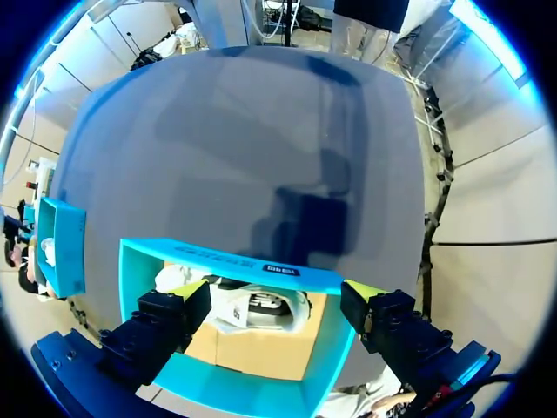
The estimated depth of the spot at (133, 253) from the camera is 9.6 inches.
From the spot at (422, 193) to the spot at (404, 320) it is 17.5 inches.
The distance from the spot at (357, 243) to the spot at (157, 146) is 21.0 inches.
